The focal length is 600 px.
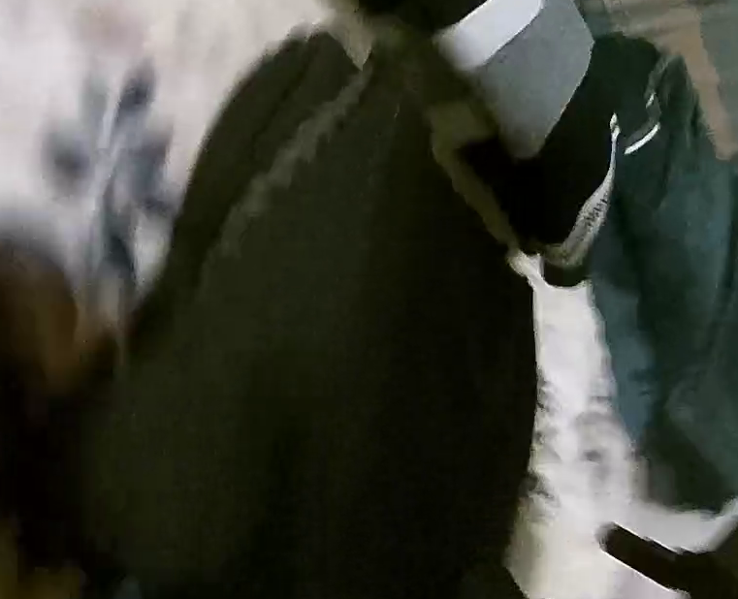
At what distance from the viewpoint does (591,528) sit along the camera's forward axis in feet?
2.202

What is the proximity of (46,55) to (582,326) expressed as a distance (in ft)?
2.202

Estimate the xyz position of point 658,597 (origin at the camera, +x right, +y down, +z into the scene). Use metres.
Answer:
(0.576, 0.533, 0.931)

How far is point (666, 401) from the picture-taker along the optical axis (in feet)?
2.849

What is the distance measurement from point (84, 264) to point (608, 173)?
440 mm

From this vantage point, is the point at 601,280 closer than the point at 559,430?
No

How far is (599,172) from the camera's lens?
1.513ft

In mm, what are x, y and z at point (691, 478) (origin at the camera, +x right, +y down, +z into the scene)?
(628, 308, 977)

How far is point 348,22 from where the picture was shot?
0.341m

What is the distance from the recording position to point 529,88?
379 millimetres

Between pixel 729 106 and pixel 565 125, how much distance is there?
132.2 cm

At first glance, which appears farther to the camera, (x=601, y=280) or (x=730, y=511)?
(x=730, y=511)

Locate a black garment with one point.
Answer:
[317, 391]

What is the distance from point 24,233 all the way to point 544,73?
363 millimetres

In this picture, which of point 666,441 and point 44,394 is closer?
point 44,394

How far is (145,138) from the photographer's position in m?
0.194

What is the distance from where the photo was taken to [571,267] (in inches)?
17.42

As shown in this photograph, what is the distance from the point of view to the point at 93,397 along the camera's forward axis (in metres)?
0.159
